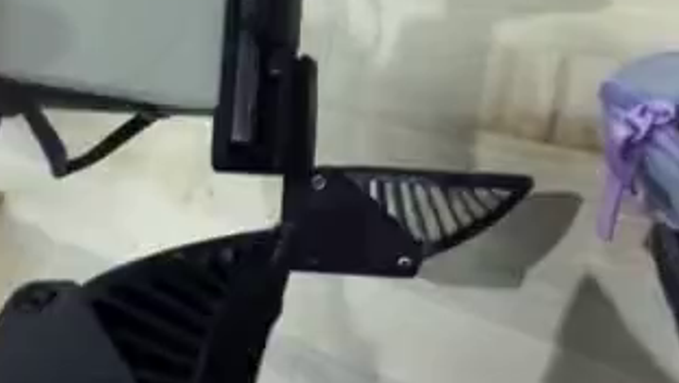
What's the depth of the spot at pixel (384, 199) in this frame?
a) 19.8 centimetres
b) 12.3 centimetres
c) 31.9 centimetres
c
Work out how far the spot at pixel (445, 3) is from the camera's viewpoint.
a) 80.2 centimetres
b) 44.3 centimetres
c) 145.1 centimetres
b
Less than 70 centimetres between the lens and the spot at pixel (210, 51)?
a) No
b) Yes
b
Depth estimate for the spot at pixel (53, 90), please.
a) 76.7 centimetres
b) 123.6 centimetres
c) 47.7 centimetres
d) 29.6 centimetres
d
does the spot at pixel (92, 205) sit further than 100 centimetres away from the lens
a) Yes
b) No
b
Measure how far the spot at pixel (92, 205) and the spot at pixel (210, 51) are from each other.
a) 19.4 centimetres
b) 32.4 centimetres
b
